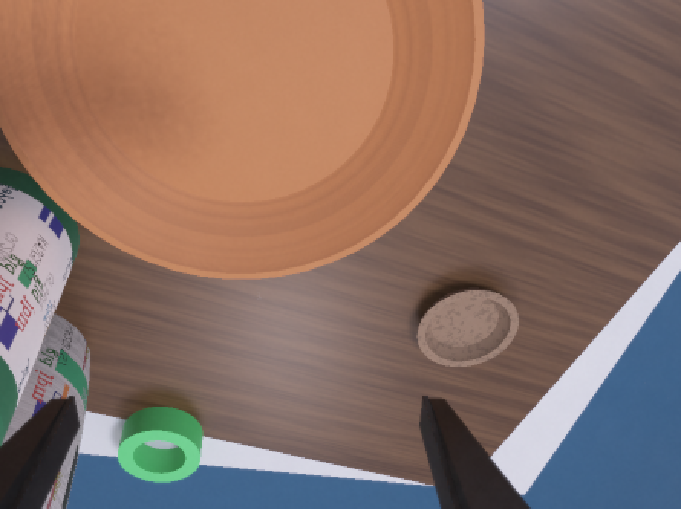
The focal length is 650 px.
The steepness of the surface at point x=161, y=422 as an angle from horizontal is 89 degrees.
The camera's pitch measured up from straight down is 35 degrees.
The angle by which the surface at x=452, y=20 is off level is 33 degrees.
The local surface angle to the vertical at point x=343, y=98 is 90 degrees.
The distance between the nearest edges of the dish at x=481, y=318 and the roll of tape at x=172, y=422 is 5.8 inches.
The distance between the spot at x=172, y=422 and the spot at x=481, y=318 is 7.6 inches.
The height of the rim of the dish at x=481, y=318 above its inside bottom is 0.3 inches.
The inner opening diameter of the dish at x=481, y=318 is 1.9 inches.
